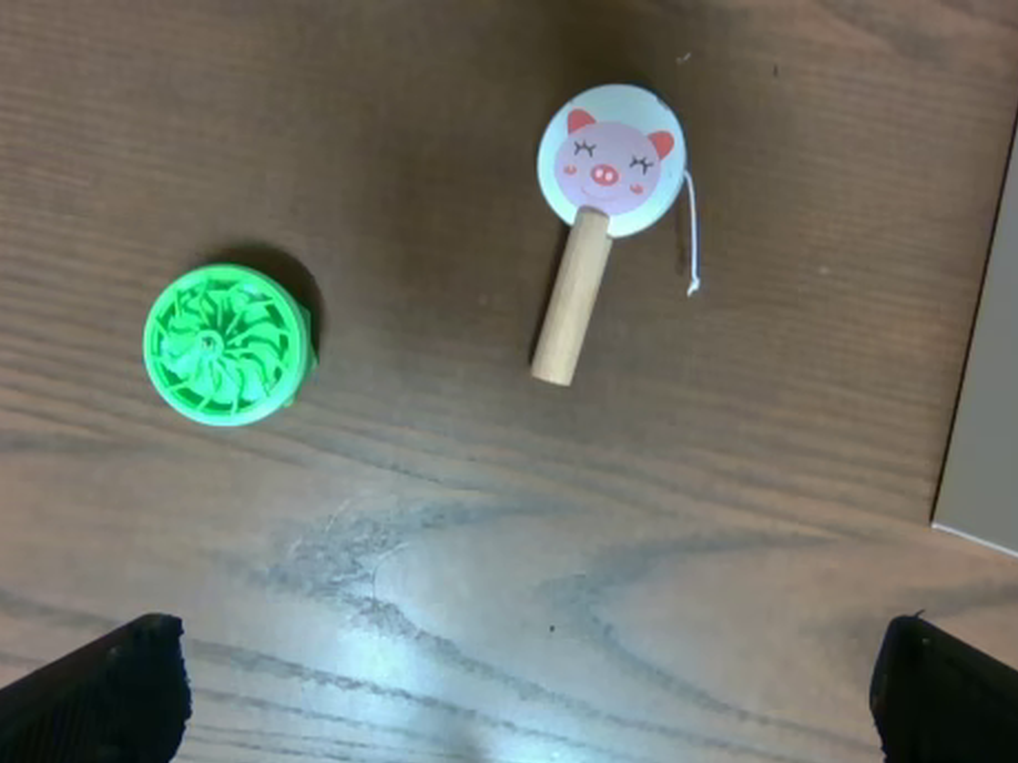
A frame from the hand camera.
### the white face disc seen at <611, 165> how wide
[mm]
48 millimetres

### So how far away from us is the wooden handle seen at <586, 251> in this picture (mm)?
240 millimetres

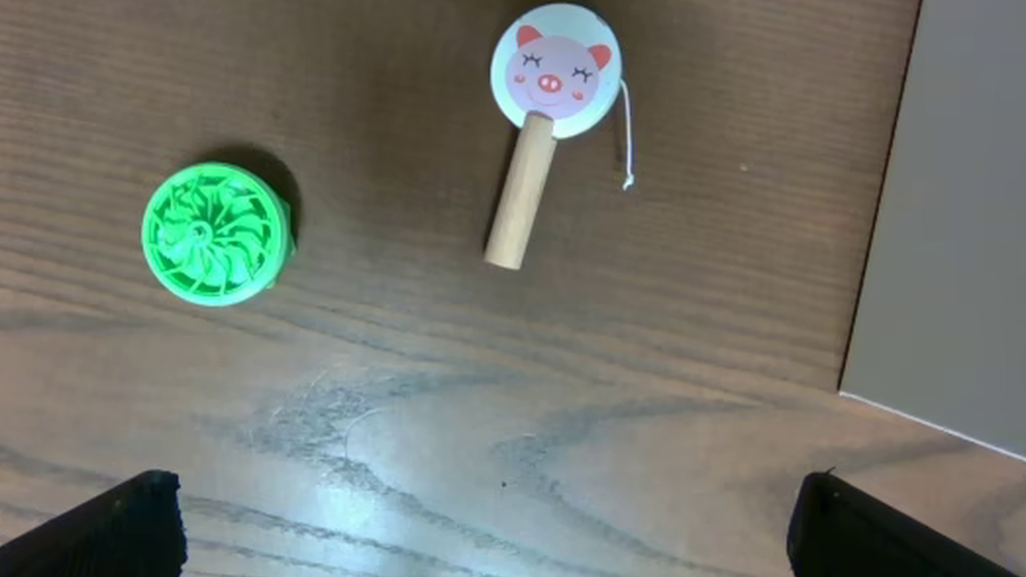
### So how far away from us is the white face disc seen at <558, 52> in this picture (mm)?
239 millimetres

